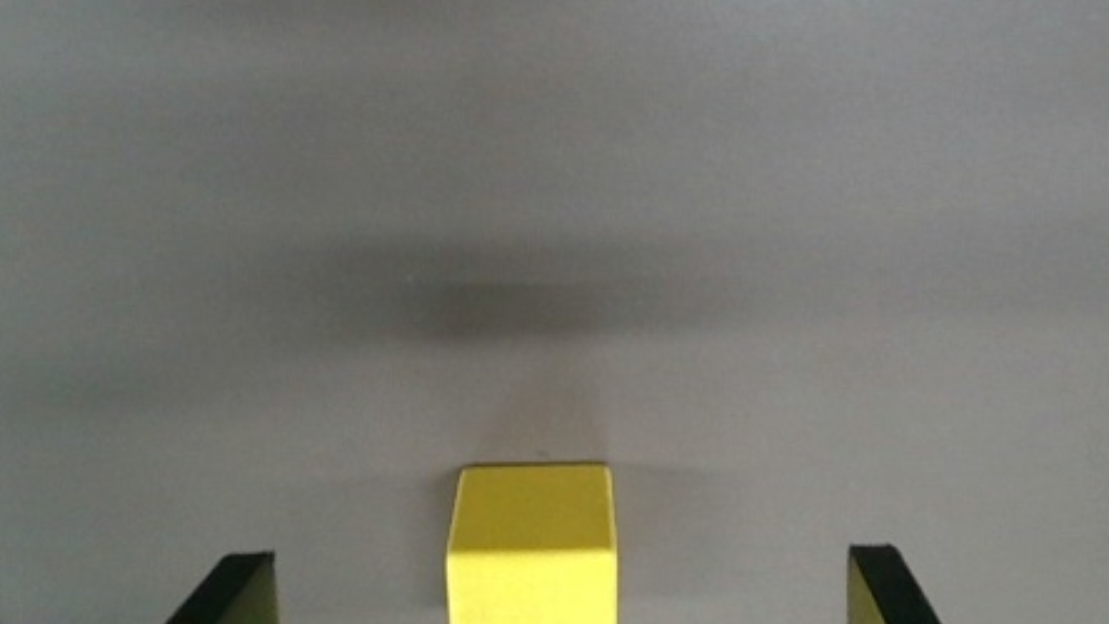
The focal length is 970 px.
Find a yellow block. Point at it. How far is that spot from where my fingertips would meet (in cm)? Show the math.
Where the fingertips would meet: pixel (564, 562), depth ≈ 16.4 cm
Yellow block: pixel (530, 562), depth ≈ 27.4 cm
Forward = object depth - fingertip depth = 27.4 - 16.4 = 11.0 cm
Right of the fingertips ≈ -1.7 cm
Down from the fingertips ≈ 4.0 cm
Total distance = √(forward² + right² + down²) = √(11.0² + (-1.7)² + 4.0²) = 11.8 cm
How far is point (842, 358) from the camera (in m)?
0.312
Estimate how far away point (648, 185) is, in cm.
29.3
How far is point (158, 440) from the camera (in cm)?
31.0
